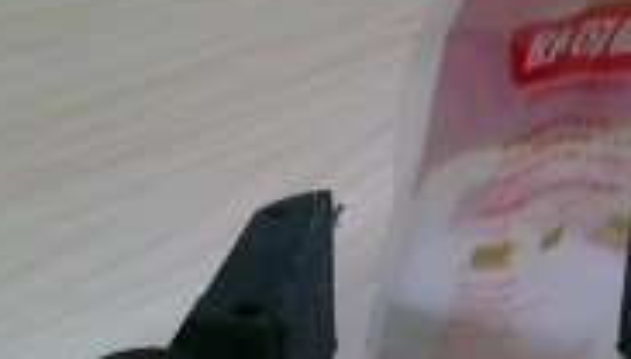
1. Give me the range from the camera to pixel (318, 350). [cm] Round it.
Approximately 10 centimeters.
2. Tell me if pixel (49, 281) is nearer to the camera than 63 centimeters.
Yes.
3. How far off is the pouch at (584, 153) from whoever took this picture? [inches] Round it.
Approximately 6 inches.
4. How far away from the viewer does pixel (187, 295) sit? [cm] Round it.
Approximately 30 centimeters.
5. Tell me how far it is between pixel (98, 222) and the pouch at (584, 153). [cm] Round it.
Approximately 22 centimeters.
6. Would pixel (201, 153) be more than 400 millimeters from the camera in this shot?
No.
